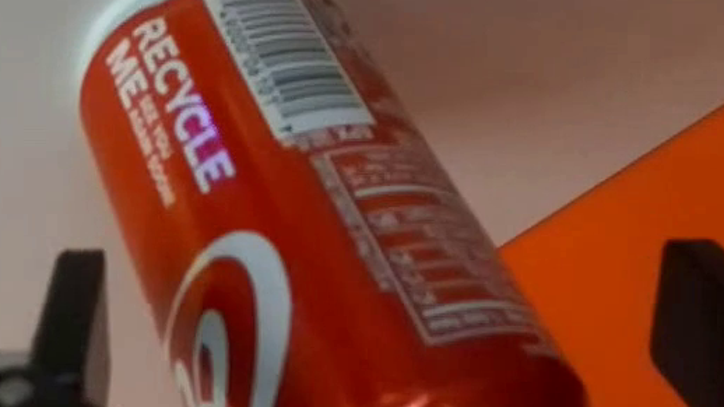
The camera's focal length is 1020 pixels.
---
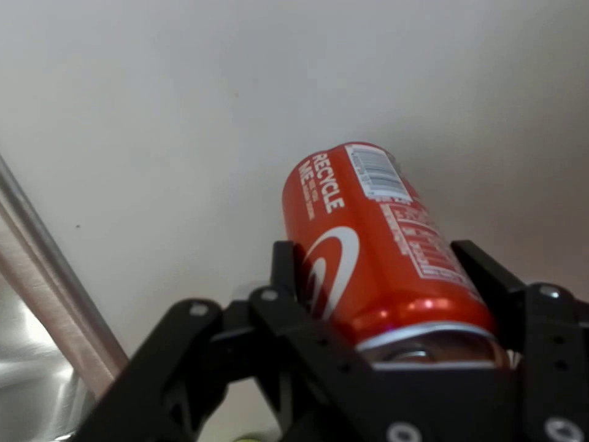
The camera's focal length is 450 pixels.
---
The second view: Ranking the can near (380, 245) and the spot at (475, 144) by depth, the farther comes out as the spot at (475, 144).
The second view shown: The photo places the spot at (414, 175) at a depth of 10.7 in.
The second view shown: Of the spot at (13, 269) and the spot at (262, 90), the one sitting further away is the spot at (13, 269).
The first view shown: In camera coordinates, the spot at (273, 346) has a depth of 5.6 in.
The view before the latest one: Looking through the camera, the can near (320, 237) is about 5.8 in away.
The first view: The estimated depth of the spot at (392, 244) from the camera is 5.8 in.
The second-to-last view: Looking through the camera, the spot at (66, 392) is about 4.3 in away.
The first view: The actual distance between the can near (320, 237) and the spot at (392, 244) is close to 0.4 in.
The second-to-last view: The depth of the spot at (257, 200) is 6.0 in.
